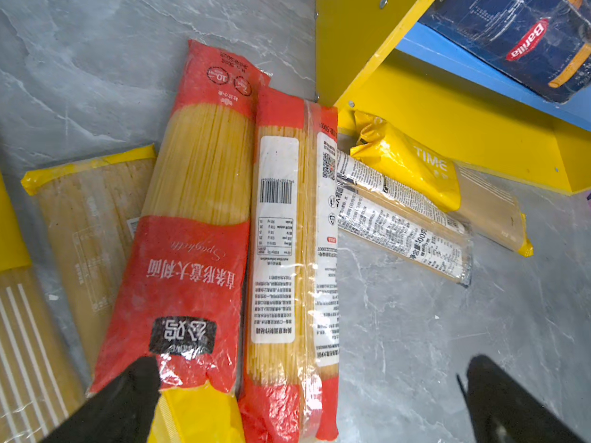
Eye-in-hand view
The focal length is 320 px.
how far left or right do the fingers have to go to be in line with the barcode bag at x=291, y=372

17 millimeters to the left.

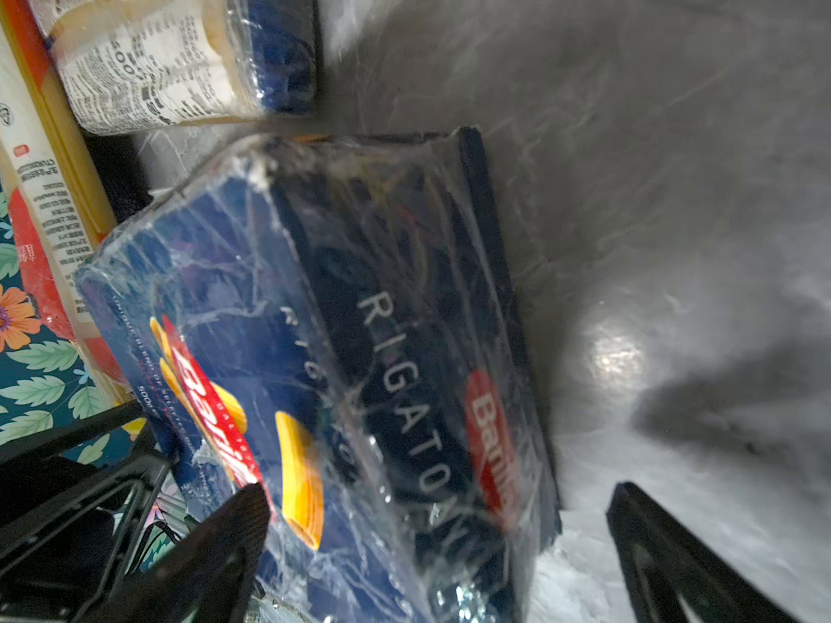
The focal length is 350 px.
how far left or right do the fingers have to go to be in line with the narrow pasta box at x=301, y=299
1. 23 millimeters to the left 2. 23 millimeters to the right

1.

